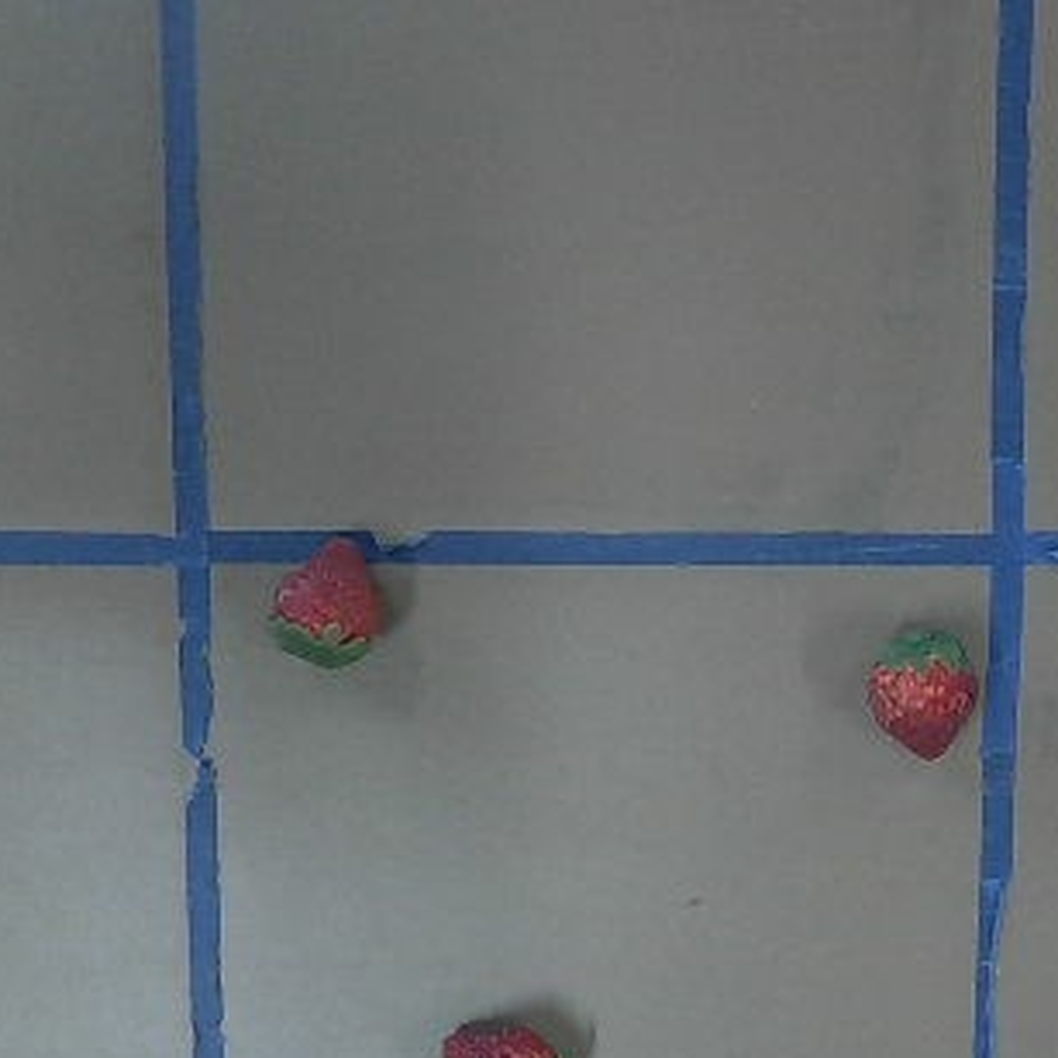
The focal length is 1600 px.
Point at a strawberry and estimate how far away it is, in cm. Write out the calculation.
Pixel: (925, 687)
Opposite edges: (891, 733), (957, 640)
Apparent size = sqrt((957 - 891)^2 + (733 - 640)^2) = 114 px
Physical size ≈ 3.2 cm
Depth = focal length * physical size / apparent size = 1600 * 3.2 / 114 = 44.9 cm
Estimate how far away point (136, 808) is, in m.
0.48
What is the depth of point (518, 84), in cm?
45.8
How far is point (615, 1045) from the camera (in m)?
0.50
